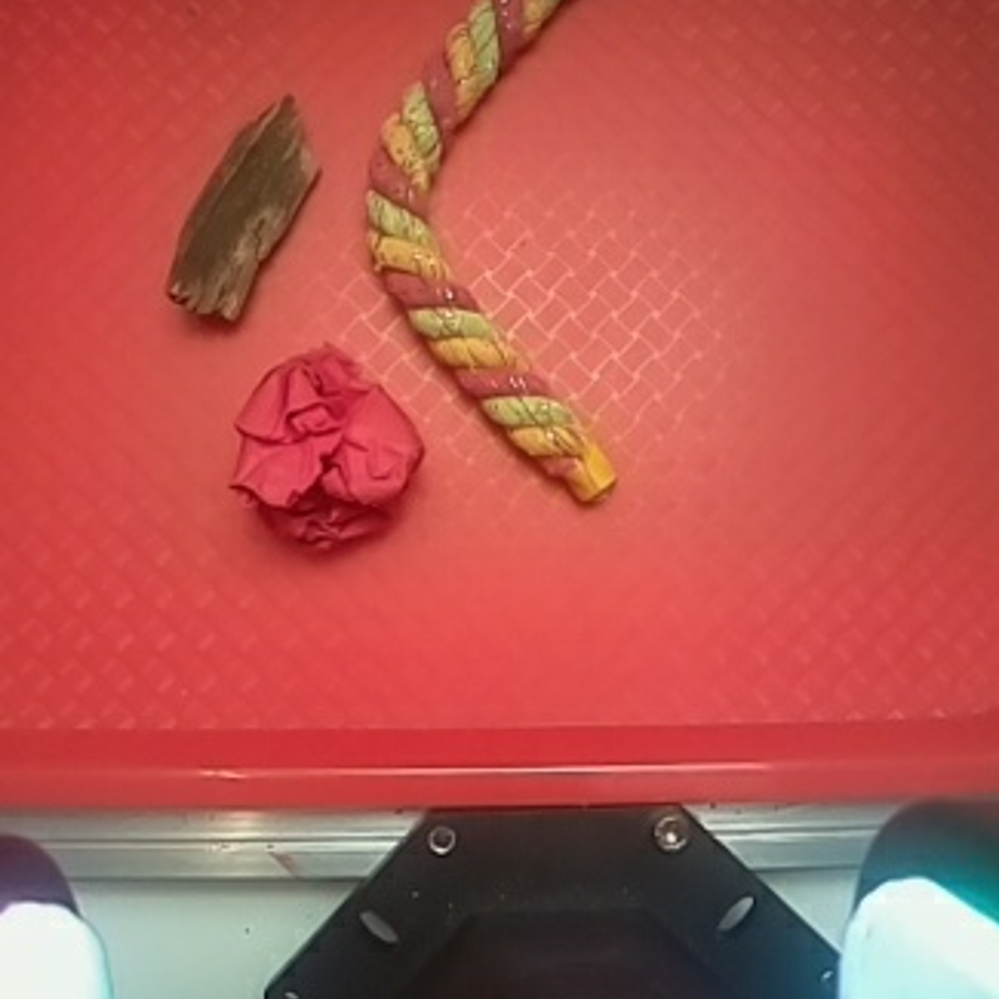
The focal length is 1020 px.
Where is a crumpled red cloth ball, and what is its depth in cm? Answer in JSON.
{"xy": [330, 453], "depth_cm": 24.5}
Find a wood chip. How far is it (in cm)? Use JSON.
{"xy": [250, 213], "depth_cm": 27.9}
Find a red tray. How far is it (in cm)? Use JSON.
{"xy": [434, 751], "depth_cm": 26.9}
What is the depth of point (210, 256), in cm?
27.7
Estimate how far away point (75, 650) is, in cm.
27.9
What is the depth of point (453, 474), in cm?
28.2
